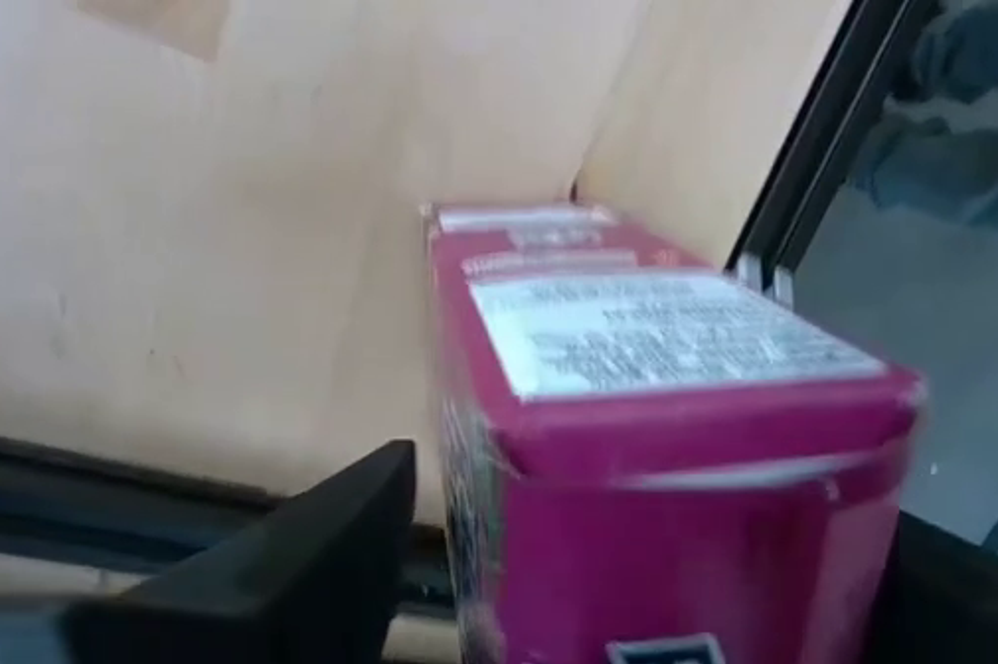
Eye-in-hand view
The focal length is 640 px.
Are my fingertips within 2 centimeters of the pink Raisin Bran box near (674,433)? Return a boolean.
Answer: False
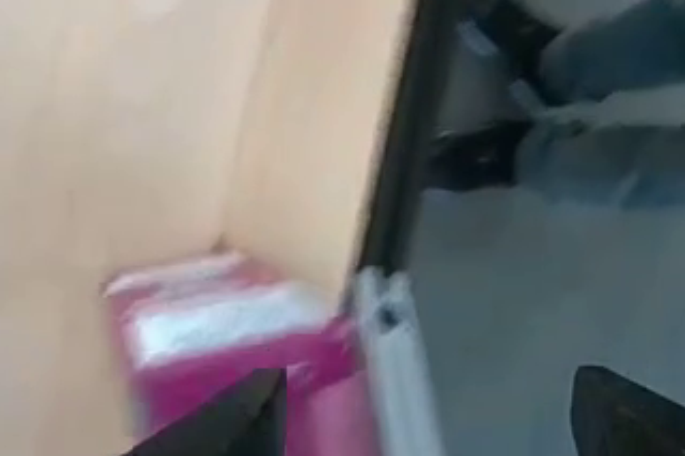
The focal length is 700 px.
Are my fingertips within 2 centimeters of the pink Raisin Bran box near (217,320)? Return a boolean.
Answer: False
